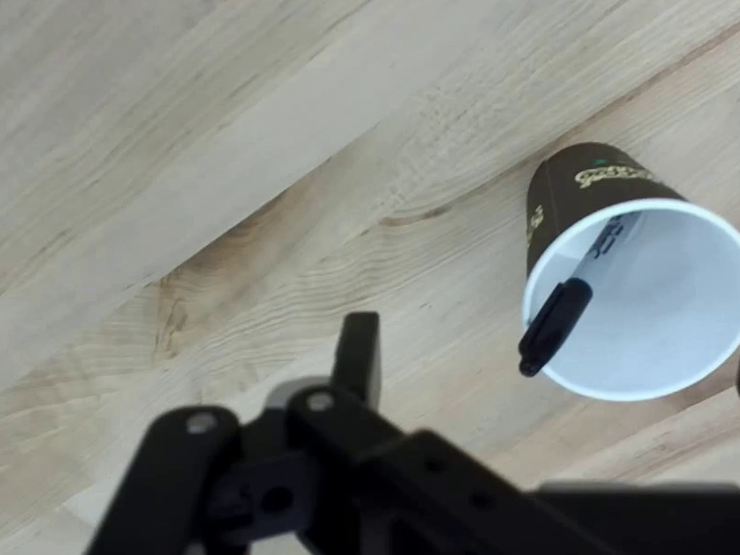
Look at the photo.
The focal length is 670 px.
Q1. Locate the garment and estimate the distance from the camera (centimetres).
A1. This photo doesn't show any garment.

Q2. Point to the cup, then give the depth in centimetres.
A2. x=579, y=178, 27.6 centimetres

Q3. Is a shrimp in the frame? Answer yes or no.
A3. No

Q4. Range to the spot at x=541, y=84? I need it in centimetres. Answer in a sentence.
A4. The distance from the camera to the spot at x=541, y=84 is 31.3 centimetres.

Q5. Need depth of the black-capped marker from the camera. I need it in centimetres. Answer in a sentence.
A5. The camera's distance to the black-capped marker comes out to 25.0 centimetres.

